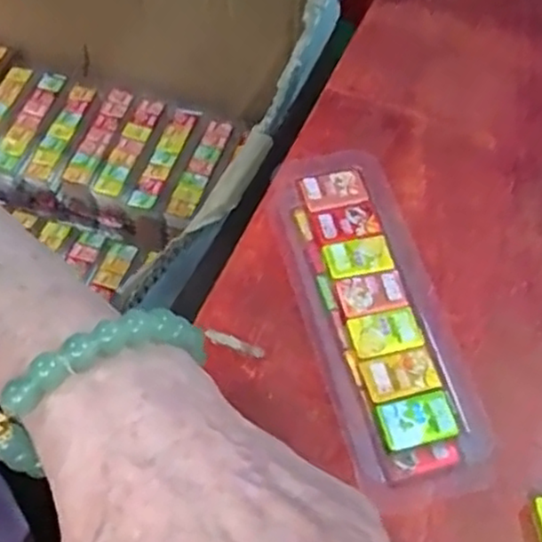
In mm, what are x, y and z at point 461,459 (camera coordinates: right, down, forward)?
(64, 64, 241)

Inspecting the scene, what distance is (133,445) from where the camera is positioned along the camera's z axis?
18.4 centimetres

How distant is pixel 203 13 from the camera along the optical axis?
61.6 centimetres

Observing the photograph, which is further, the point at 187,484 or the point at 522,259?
the point at 522,259

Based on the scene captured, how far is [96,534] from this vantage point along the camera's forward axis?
176 mm

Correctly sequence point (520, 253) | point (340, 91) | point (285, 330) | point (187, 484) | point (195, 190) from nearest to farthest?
point (187, 484) < point (285, 330) < point (520, 253) < point (340, 91) < point (195, 190)

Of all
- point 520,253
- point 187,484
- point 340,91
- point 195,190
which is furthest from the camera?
point 195,190

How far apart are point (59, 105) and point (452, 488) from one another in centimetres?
60.8

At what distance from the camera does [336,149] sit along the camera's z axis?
325mm

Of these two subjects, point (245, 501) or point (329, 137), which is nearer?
point (245, 501)

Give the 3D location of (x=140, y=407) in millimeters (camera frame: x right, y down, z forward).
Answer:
(-34, 36, 192)

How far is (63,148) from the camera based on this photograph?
0.72 m

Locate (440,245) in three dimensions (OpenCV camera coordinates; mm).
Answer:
(72, -11, 302)

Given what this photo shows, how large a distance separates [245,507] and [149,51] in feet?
1.87

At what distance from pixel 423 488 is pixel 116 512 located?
4.30 inches

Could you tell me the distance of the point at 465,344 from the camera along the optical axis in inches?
10.91

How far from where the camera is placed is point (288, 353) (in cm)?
27.0

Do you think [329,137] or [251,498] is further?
[329,137]

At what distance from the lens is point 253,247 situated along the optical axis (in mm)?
298

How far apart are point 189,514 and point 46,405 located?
52mm

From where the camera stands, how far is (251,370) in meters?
0.27

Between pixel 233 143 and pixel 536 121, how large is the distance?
0.39 m

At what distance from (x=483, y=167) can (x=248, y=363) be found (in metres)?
0.15
